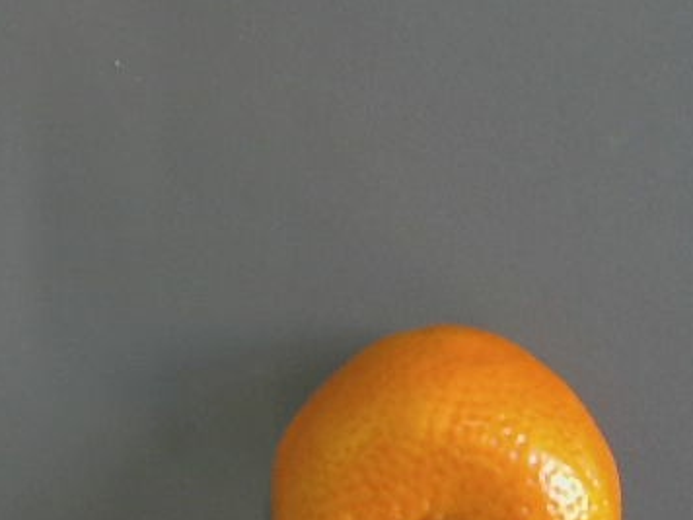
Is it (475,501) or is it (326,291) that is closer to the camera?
(475,501)

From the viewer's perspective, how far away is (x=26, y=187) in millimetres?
231

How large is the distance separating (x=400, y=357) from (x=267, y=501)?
0.226ft

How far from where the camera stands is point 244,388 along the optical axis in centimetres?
22.7

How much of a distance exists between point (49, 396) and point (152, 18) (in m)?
0.100

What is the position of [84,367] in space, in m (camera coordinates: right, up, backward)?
(-0.067, -0.027, -0.232)

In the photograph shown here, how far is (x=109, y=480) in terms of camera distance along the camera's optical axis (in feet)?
0.763

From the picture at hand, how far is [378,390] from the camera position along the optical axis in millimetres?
176

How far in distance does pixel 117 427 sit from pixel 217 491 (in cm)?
3.0

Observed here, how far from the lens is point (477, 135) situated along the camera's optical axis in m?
0.216

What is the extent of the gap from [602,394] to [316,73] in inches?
4.09

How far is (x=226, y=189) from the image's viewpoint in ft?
0.736

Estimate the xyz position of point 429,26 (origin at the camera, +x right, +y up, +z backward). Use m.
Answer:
(0.020, 0.057, -0.216)

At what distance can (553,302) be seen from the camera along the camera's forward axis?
8.53 inches

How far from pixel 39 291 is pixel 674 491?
0.539ft

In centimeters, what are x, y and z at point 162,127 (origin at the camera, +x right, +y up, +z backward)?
(-4.6, 3.3, -22.5)

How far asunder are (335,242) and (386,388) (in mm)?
56

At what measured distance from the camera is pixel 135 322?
22.9 centimetres

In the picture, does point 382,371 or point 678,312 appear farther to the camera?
point 678,312

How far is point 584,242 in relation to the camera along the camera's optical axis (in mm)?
215

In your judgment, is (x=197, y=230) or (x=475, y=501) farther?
(x=197, y=230)
